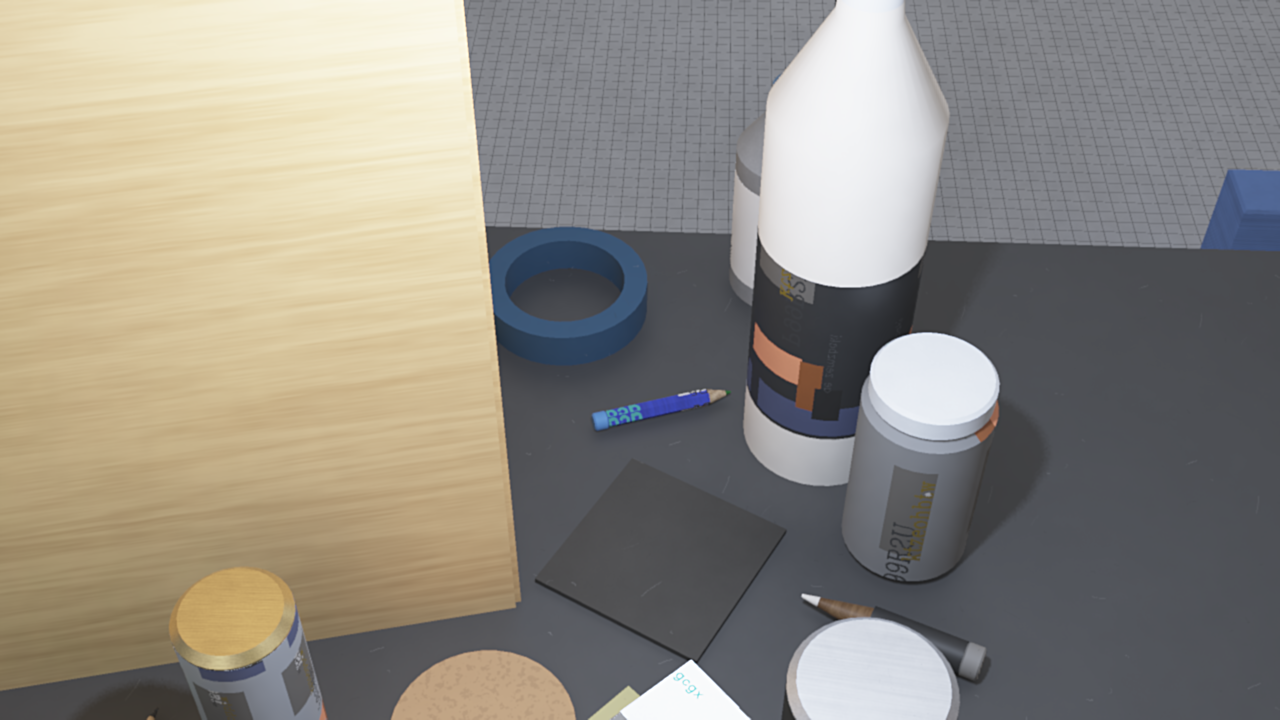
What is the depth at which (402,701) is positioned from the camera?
755 mm

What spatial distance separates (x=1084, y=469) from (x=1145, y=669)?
0.444 feet

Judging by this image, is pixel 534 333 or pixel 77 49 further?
pixel 534 333

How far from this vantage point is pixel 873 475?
0.763 m

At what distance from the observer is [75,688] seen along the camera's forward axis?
765 millimetres

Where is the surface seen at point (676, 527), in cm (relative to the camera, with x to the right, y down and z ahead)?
(2.0, 9.3, 83.3)

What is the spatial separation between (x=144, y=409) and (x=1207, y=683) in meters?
0.539

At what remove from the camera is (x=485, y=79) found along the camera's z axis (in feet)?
8.949

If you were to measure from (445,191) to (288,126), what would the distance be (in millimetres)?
68

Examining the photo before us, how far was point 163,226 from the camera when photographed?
0.580 metres

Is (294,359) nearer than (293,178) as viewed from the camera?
No

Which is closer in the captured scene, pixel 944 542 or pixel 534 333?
pixel 944 542

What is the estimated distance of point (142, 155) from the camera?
1.822ft

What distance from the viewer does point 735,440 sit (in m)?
0.884

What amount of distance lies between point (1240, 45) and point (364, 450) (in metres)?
2.536

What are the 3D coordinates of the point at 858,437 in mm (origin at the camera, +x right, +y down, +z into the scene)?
(112, 40, 768)

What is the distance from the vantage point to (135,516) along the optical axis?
69.2 centimetres

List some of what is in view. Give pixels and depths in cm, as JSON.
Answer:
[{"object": "jar", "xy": [919, 455], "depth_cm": 73.3}]
